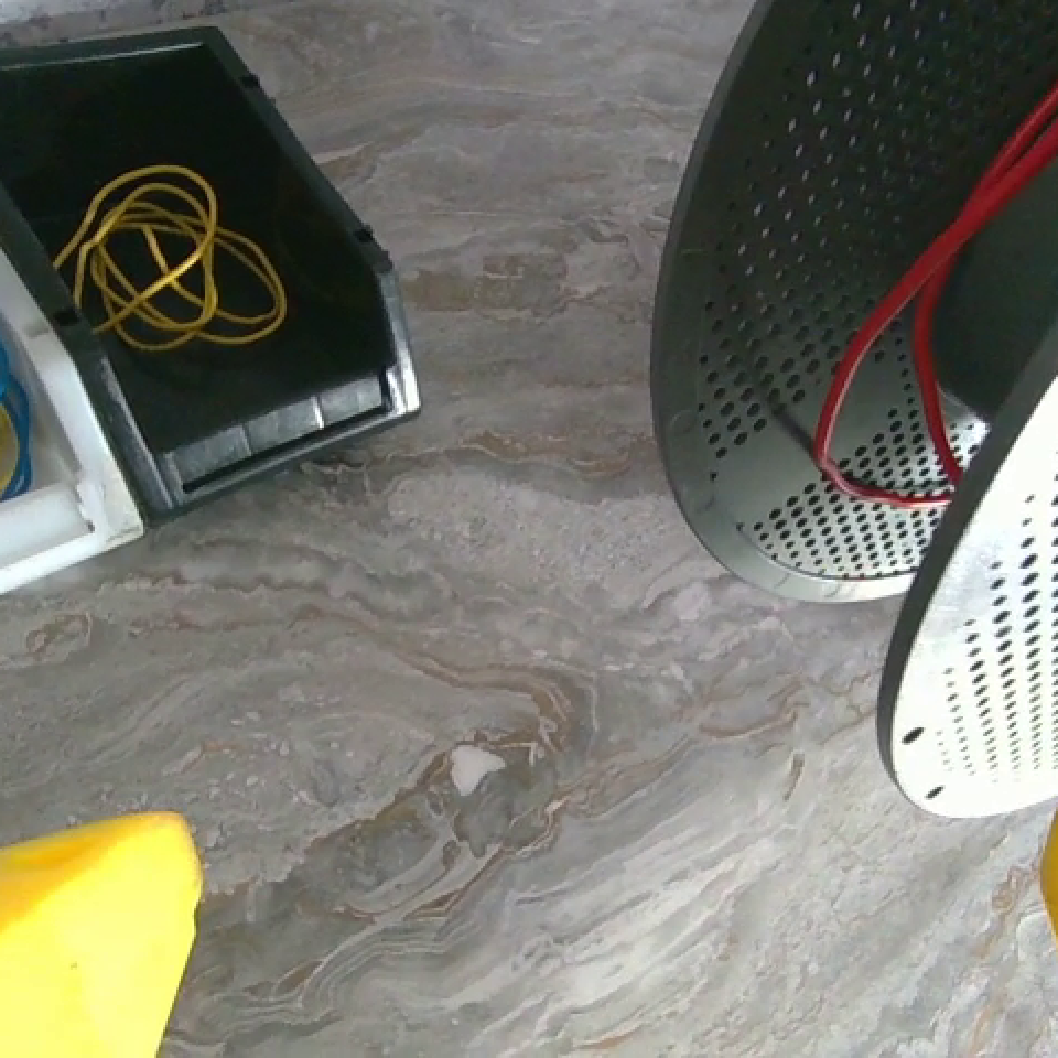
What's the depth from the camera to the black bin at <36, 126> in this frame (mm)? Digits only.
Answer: 338
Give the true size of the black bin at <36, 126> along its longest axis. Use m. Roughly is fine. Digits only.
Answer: 0.18
